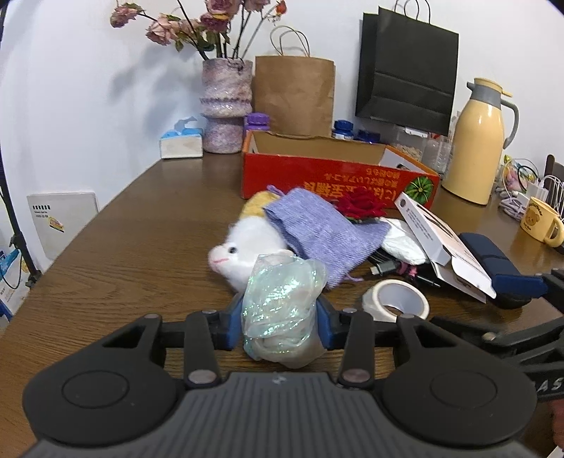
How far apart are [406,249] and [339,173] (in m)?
0.166

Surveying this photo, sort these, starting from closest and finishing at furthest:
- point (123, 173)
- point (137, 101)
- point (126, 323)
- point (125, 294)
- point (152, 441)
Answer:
point (152, 441)
point (126, 323)
point (125, 294)
point (137, 101)
point (123, 173)

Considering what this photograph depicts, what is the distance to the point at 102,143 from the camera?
66.2 cm

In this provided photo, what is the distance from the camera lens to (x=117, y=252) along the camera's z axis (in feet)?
0.805

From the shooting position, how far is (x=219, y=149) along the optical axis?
605 millimetres

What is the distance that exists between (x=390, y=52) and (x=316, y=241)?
23.19 inches

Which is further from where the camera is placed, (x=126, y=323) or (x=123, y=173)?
(x=123, y=173)

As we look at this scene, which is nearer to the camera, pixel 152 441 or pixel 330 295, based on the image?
pixel 152 441

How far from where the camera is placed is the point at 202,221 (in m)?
0.317

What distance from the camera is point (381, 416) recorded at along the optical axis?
43 millimetres

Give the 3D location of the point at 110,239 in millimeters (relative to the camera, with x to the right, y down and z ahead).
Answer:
(-202, 5, 265)

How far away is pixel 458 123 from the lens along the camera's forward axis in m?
0.487

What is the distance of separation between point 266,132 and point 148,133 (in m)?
0.391

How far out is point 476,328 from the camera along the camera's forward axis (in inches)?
4.51

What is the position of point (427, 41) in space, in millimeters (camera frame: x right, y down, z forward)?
(385, -506, 464)

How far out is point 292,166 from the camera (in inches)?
13.87

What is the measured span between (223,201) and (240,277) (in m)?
0.204

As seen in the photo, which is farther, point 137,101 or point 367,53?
point 137,101

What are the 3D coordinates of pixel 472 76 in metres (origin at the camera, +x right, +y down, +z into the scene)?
(0.652, -0.536, 0.588)

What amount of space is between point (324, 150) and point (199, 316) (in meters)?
0.532

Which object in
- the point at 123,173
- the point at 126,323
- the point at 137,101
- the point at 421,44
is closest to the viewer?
the point at 126,323

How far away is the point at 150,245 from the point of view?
0.263 m

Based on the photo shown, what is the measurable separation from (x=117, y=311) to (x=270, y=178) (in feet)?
0.850
